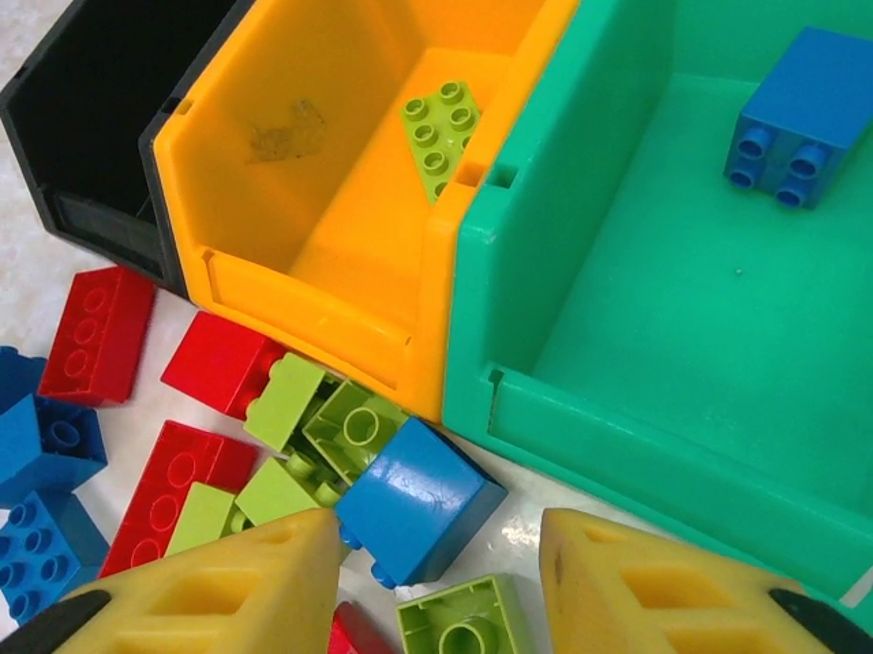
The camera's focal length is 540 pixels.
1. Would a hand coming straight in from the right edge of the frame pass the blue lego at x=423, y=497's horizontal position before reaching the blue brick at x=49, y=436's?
yes
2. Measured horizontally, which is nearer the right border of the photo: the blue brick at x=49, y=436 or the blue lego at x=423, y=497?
the blue lego
